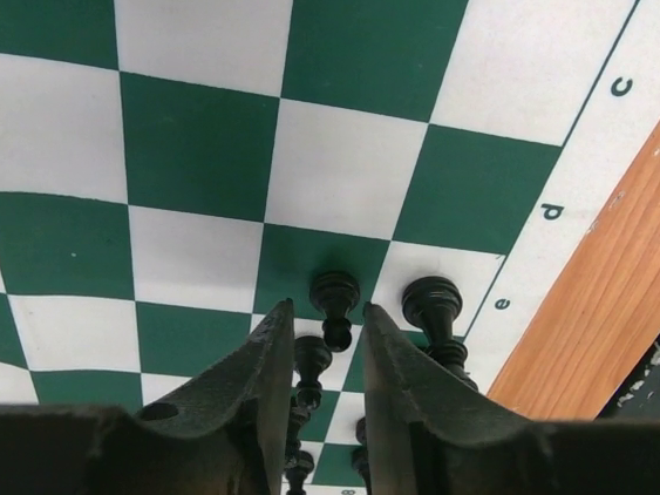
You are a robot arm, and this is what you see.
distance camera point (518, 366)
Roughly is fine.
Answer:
~190 millimetres
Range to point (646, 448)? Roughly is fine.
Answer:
~33 millimetres
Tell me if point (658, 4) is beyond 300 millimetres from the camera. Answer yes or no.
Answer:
no
